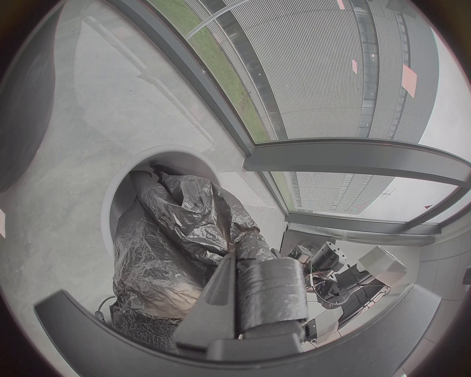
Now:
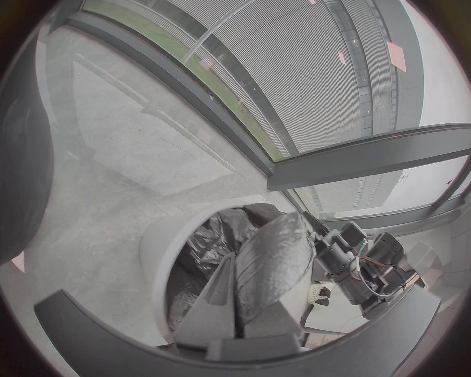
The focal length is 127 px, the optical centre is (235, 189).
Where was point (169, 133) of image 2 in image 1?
[156, 97]
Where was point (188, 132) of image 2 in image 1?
[174, 99]
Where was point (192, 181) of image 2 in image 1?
[169, 143]
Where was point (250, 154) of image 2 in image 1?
[232, 131]
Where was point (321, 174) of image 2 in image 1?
[295, 163]
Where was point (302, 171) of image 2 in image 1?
[278, 156]
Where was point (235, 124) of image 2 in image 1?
[222, 99]
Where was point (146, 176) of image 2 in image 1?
[128, 131]
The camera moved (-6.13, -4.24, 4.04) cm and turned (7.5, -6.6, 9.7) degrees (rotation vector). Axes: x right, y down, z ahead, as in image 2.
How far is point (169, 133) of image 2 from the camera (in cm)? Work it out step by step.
In image 1: (156, 97)
Lens distortion: too large to triangulate
Depth by eye: about 34.3 cm
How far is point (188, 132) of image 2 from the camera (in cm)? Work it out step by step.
In image 1: (174, 99)
Lens distortion: too large to triangulate
Depth by eye: about 39.5 cm
